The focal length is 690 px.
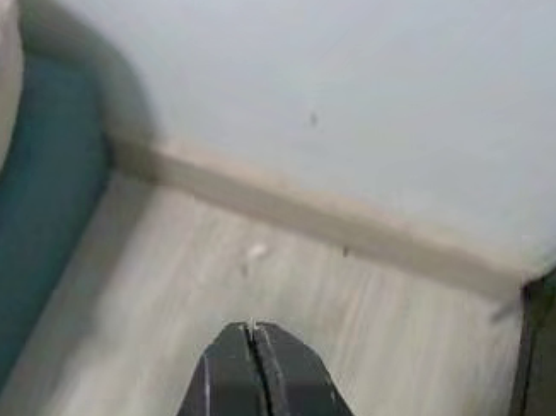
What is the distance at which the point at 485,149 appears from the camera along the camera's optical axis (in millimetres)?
614

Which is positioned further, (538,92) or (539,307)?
(539,307)

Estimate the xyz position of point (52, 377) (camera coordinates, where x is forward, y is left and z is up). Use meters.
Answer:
(0.693, 0.236, -0.177)

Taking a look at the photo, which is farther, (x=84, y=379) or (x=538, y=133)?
(x=84, y=379)

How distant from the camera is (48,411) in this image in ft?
2.206

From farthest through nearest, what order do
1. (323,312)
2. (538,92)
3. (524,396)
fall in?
(323,312)
(524,396)
(538,92)

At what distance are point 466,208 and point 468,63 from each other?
0.190 m

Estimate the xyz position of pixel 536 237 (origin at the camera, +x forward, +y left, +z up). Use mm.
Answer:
(697, -246, -30)

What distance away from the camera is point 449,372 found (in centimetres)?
74.9

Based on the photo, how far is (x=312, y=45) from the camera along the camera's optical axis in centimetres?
57.4

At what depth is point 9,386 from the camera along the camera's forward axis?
681mm

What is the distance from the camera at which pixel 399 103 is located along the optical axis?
59.9cm

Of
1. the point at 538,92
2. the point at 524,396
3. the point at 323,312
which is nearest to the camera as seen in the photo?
the point at 538,92

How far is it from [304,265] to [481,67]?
0.328 m

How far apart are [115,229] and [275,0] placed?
0.360 metres

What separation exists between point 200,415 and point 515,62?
1.639 ft

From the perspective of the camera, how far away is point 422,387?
0.736 meters

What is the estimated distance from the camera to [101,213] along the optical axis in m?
0.802

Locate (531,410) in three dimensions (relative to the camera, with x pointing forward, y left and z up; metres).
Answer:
(0.636, -0.224, -0.181)

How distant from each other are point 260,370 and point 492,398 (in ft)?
2.334

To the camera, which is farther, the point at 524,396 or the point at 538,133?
the point at 524,396

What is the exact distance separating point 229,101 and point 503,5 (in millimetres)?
269

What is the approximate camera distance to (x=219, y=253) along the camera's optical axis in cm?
79.2
